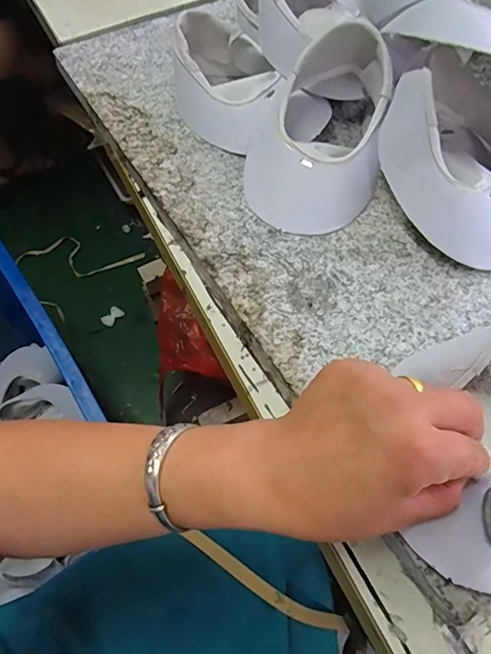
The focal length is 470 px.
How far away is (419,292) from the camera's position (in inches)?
13.23

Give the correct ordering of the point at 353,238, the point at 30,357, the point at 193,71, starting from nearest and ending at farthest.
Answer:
the point at 353,238
the point at 193,71
the point at 30,357

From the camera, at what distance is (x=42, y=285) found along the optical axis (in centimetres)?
125.4

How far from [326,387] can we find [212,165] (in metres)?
0.242

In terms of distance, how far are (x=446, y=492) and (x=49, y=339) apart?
0.527 meters

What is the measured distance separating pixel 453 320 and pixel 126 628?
0.351 meters

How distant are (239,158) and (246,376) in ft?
0.638

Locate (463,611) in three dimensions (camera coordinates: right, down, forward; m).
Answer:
(0.110, 0.144, 0.237)

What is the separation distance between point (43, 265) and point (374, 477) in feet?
4.150

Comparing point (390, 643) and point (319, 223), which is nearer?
point (390, 643)

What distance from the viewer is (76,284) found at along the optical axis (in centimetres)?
126.4

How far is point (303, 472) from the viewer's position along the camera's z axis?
22.2cm

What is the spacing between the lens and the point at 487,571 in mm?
240

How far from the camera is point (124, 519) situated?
25.9cm

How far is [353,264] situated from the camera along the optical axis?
1.143ft

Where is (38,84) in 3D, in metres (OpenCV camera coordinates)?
(-0.572, -0.671, 1.301)

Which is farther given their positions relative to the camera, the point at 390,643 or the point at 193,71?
the point at 193,71

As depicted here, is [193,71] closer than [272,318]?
No

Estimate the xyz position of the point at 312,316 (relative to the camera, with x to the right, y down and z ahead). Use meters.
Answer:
(0.047, -0.007, 0.326)

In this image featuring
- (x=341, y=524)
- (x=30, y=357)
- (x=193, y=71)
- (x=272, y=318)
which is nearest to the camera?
(x=341, y=524)

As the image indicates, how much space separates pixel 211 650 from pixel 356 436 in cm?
27.8

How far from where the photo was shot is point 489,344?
27.0cm

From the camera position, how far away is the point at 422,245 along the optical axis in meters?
0.358
